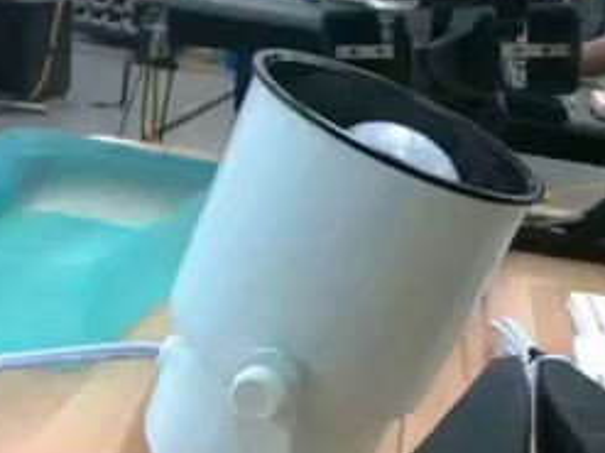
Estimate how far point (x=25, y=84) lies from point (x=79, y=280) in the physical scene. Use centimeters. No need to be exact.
355

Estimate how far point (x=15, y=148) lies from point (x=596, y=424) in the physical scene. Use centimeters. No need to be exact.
62

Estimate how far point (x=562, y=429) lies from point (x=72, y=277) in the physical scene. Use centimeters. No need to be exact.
39

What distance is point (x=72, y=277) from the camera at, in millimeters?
441

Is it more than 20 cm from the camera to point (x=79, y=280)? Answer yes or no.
Yes.

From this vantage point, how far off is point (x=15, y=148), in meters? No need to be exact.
0.64

